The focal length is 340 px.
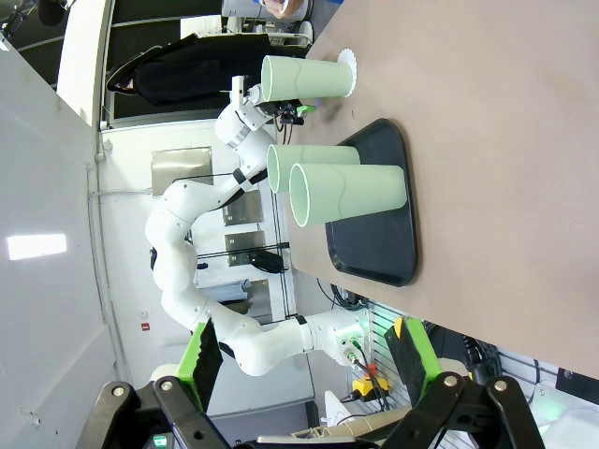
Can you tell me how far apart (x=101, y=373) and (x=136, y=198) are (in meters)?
2.181

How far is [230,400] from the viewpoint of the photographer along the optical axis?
4220mm

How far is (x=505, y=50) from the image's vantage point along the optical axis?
26.4 cm

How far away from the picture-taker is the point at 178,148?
13.615ft

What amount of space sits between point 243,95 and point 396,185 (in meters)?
0.416

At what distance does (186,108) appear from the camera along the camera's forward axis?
4194mm

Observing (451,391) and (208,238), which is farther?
(208,238)

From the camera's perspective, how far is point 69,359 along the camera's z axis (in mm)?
2382

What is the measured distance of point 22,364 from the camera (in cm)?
161.3

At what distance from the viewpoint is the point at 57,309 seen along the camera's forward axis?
2375mm

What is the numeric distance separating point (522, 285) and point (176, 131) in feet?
14.777

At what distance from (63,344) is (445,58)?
10.565ft

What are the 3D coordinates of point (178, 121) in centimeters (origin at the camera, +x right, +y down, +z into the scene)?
(-162.2, -149.5, 414.0)

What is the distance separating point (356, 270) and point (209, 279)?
3.789 m

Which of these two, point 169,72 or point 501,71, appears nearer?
point 501,71

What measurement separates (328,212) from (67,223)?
3391mm

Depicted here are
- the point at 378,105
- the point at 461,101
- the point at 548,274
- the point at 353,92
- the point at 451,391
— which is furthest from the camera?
the point at 353,92

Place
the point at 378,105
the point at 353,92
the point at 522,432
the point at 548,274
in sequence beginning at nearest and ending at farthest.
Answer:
the point at 522,432, the point at 548,274, the point at 378,105, the point at 353,92

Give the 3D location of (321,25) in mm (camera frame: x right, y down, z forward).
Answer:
(182, -1824, 2590)

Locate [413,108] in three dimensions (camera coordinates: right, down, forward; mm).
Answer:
(158, -177, 438)

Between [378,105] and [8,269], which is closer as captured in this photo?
[378,105]

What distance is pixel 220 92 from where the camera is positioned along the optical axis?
250.4cm

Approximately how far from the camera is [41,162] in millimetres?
2334
